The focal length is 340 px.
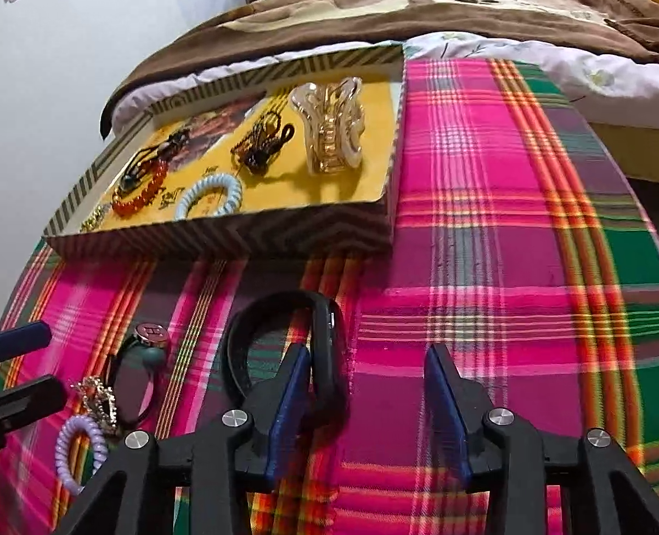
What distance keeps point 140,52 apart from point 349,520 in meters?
1.978

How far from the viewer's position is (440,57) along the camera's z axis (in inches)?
18.12

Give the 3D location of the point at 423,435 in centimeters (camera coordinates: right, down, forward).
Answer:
(3.4, 6.3, 11.1)

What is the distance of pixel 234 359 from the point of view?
0.138 meters

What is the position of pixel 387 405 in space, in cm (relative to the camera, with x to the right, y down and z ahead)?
(2.1, 5.4, 12.2)

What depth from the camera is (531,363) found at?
11.4 cm

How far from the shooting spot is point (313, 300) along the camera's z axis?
143 millimetres

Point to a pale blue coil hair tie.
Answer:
(208, 194)

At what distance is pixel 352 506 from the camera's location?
0.101 m

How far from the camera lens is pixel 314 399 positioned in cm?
11.6

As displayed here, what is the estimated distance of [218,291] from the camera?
0.590ft

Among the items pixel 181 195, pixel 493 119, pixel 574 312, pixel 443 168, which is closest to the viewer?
pixel 574 312

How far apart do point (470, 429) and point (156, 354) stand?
149mm

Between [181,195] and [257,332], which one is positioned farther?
[181,195]

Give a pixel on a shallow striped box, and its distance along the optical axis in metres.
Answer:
(236,235), 0.173 metres

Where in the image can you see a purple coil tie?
[79, 452]

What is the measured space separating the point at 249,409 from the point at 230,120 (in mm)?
301

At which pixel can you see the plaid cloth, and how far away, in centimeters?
(505, 285), 13.8 centimeters

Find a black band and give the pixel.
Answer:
[280,351]

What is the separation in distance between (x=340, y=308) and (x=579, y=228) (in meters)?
0.133

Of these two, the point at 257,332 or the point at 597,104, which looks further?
the point at 597,104

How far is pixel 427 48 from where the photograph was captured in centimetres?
47.1
